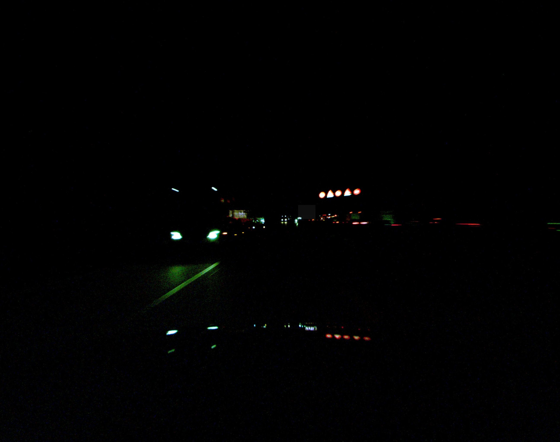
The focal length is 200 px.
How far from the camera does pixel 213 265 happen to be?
767cm

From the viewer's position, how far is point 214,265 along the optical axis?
7.47m

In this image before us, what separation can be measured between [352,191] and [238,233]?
116 feet

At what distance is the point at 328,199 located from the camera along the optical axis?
143 ft

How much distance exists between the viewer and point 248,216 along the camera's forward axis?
16.7 meters

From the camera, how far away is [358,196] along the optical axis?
4310 centimetres

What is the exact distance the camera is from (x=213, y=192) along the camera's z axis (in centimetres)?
967

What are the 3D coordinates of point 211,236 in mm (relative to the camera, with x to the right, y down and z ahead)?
(-3344, 648, 9483)

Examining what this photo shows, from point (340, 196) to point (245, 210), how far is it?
3278 centimetres

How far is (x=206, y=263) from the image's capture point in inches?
319

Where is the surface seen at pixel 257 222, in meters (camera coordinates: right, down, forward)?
(-2.56, -0.12, 21.63)

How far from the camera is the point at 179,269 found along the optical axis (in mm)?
7159

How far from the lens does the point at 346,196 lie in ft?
141

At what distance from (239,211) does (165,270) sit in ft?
22.4

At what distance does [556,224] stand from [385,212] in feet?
82.1

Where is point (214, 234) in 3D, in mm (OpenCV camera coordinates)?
(-3228, 547, 9541)
